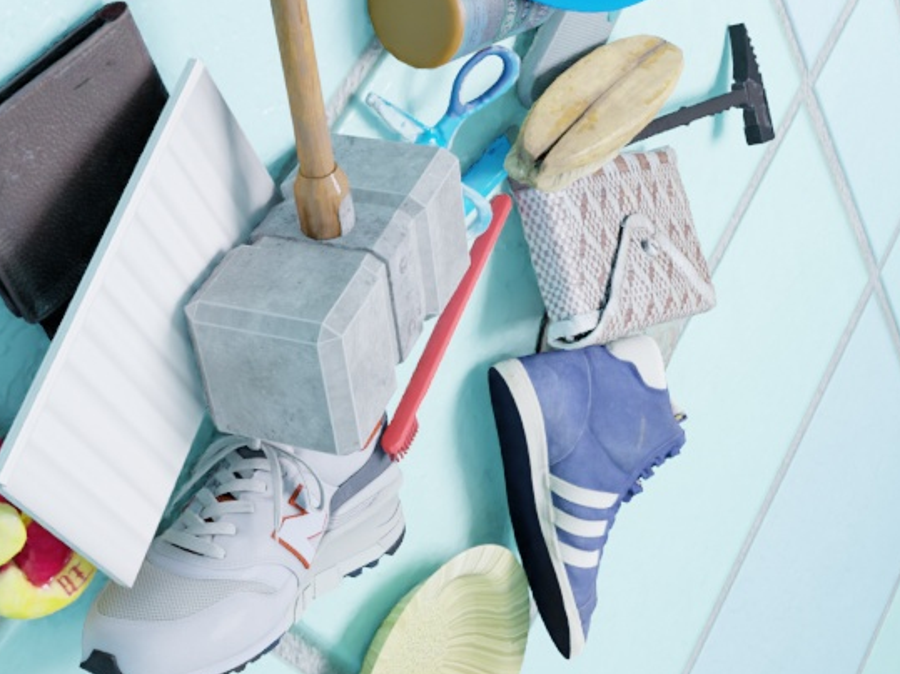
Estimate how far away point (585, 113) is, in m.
0.95
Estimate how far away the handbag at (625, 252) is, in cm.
104.3
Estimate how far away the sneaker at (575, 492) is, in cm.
105.5
